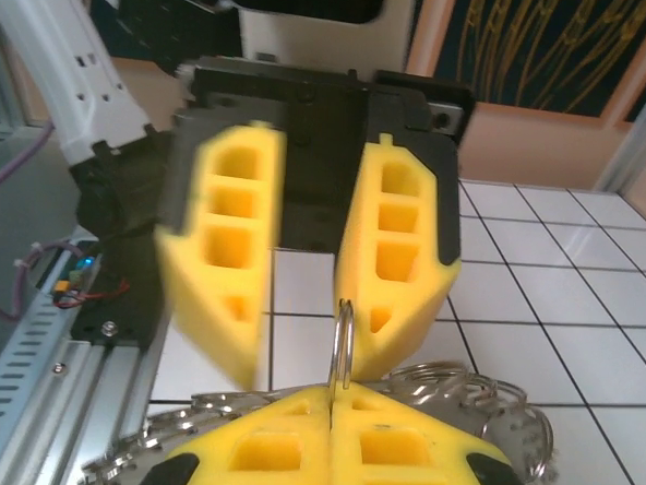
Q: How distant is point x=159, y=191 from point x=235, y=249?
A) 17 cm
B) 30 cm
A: B
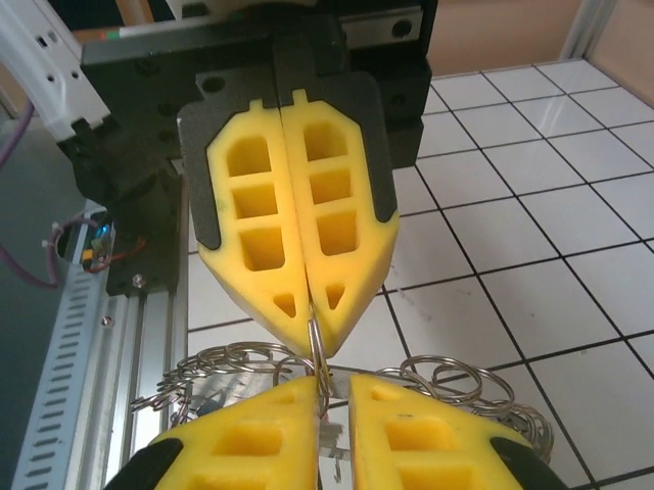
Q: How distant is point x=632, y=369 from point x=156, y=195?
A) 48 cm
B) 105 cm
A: A
